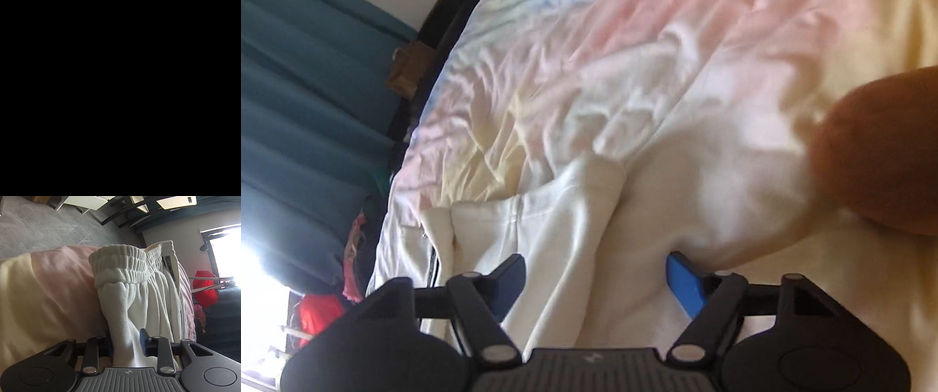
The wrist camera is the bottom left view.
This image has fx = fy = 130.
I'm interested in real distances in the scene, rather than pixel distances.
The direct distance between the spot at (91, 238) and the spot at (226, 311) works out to 1.8 meters.
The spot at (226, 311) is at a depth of 1.3 meters.
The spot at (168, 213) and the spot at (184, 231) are 0.3 meters apart.
